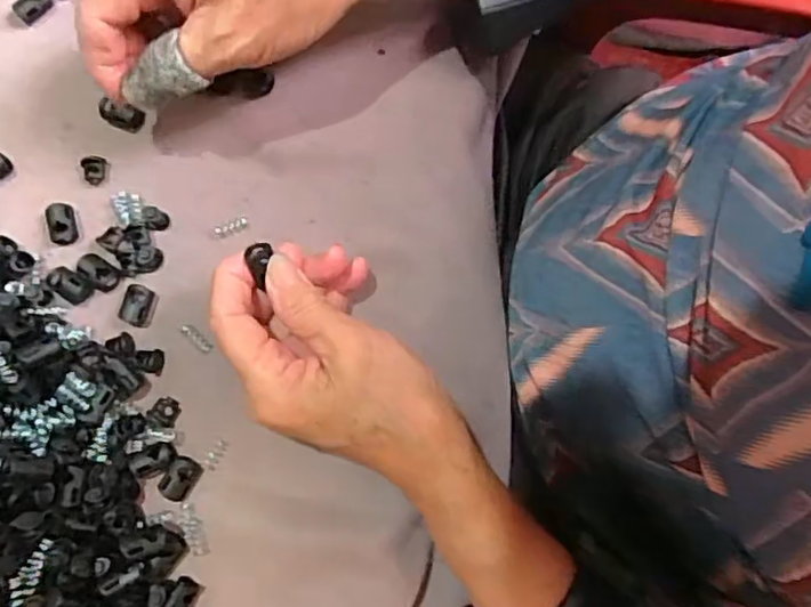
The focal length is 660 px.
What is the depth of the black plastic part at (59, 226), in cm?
33.9
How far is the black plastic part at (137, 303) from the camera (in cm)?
33.1
